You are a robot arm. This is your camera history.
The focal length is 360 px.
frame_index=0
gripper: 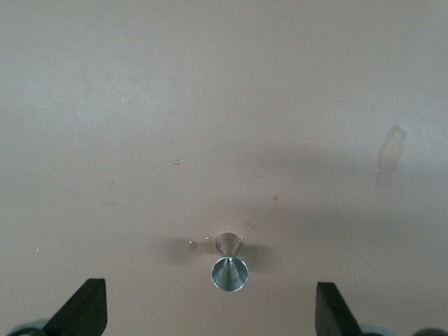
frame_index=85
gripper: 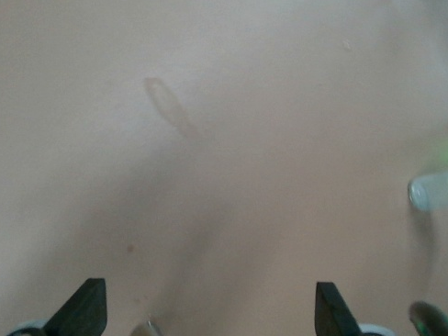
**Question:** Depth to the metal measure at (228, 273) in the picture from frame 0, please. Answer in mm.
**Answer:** It's roughly 478 mm from the lens.

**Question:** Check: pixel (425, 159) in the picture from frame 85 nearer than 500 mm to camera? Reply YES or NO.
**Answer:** NO.

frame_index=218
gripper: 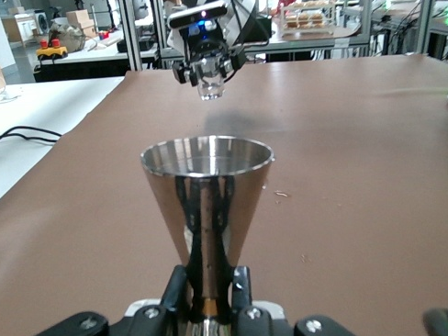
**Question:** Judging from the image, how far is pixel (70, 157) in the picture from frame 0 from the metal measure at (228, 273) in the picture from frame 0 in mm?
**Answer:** The distance is about 304 mm.

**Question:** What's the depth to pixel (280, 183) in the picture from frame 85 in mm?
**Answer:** 570 mm or so.

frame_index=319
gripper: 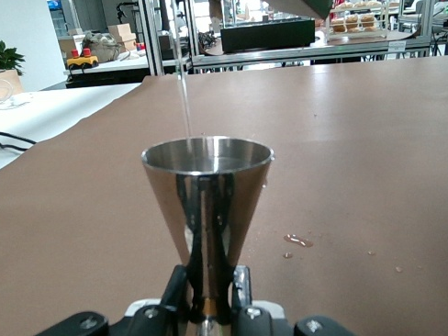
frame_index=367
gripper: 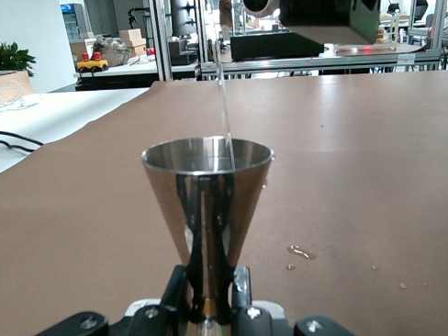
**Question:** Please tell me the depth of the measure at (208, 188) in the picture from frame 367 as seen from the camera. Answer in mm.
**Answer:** Somewhere near 111 mm.

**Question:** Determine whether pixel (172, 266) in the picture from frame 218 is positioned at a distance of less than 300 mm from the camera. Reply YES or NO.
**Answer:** NO.

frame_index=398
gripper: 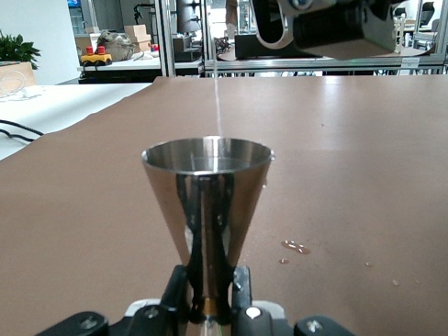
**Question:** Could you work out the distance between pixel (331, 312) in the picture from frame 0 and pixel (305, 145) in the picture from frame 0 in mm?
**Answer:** It comes to 459 mm.

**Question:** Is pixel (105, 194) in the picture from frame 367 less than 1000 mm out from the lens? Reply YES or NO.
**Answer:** YES.

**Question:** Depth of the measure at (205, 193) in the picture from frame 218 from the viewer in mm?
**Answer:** Depth: 116 mm.

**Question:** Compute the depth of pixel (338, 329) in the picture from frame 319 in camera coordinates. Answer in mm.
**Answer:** Roughly 109 mm from the viewpoint.

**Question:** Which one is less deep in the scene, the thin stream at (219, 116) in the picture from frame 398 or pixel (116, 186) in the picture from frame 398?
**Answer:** Pixel (116, 186) in the picture from frame 398 is nearer.

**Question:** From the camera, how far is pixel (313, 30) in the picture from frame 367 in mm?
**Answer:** Its depth is about 196 mm.

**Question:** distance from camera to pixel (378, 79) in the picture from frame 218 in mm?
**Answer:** Somewhere near 1119 mm.

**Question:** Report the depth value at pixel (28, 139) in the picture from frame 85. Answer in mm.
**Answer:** Roughly 401 mm from the viewpoint.

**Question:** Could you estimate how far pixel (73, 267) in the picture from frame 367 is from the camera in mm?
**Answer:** 332 mm from the camera.

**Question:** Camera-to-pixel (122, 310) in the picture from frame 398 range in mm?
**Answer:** 263 mm from the camera.

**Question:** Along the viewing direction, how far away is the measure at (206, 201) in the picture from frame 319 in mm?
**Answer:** Approximately 113 mm.

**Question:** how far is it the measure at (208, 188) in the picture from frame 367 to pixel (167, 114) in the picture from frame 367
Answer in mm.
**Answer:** approx 779 mm

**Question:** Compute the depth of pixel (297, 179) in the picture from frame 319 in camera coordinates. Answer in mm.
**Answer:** I'd estimate 442 mm.

